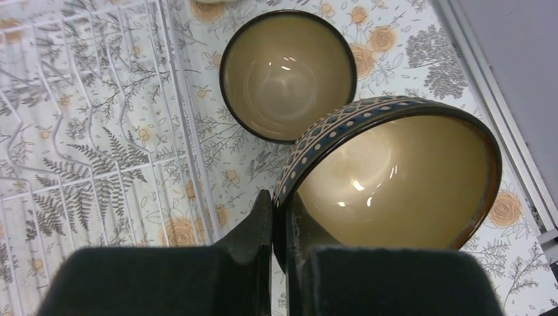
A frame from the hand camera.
**what is distance of the point at (194,51) to the camera
Round it. Tell me briefly.**
Around 32 cm.

**Find the real distance, not the image one, between the point at (201,172) and the point at (194,51). Round it. Tell me briefly.**
14 cm or so.

**Give me the depth of the point at (201,172). Round it. Tell me briefly.**
31 cm.

**Would you say the point at (265,193) or the point at (190,75) is farther from the camera? Answer in a sentence.**
The point at (190,75) lies farther out.

**Estimate how far the point at (181,112) lies from the point at (157,234) in the physical scene. Round it. Answer in a sentence.**
It's about 14 cm.

**what's the real distance the point at (521,83) to the point at (265,193)
Round it. Tell me briefly.**
About 38 cm.

**Is distance camera to the point at (181,112) smaller than 16 cm?**
No

**Camera distance of the point at (521,83)? Round it. Tell me briefly.**
Depth: 34 cm.

